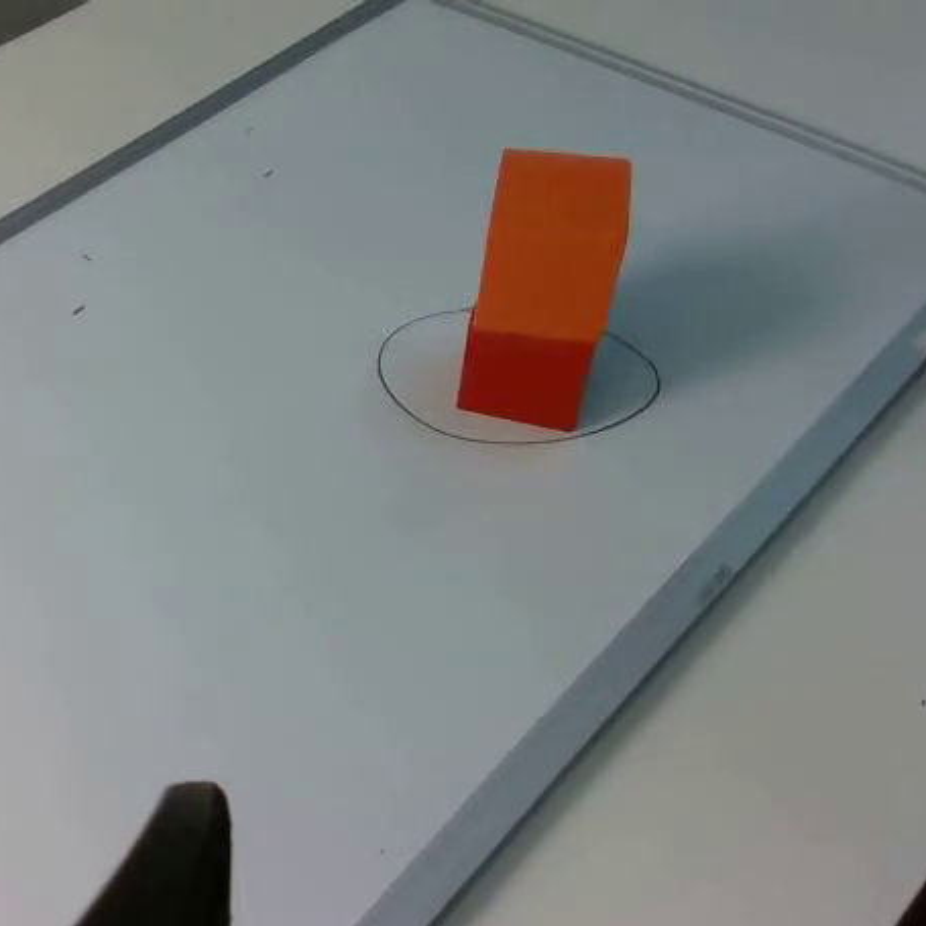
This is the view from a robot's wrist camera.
**Find the true width of the orange cube seen at (x=560, y=212). In m, please. Tell me briefly.**
Just about 0.050 m.

**Along its longest axis, how long is the orange cube seen at (x=560, y=212), in m? Tell me briefly.**
About 0.109 m, I think.

**I want to know how far the drawn circle seen at (x=420, y=357) is from the camera. In m, please. Tell me briefly.**
0.562 m, roughly.

**Camera-to-orange cube seen at (x=560, y=212) range, in m? Tell me briefly.**
0.471 m or so.

